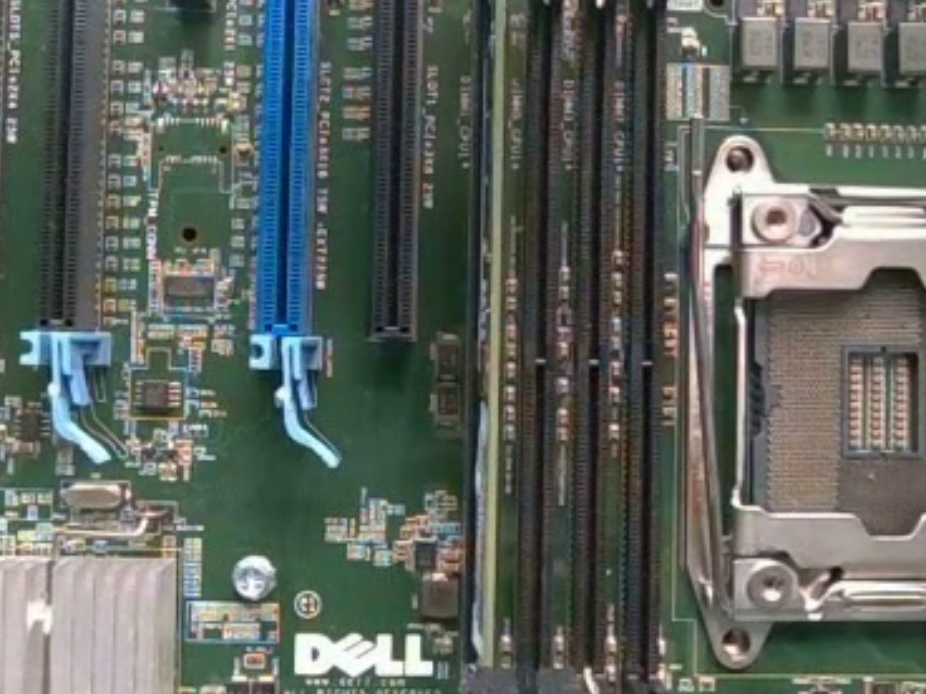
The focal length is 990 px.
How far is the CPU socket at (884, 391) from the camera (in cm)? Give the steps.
Actual size ≈ 8.5 cm
Edges: (882, 618), (886, 188)
Size in pixels = √((886 − 882)² + (618 − 188)²) = 430 px
Depth = focal length × actual size ÷ size in pixels = 990 × 8.5 ÷ 430 = 19.6 cm
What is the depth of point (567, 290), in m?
0.196
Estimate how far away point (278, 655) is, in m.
0.193
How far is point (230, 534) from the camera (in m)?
0.193
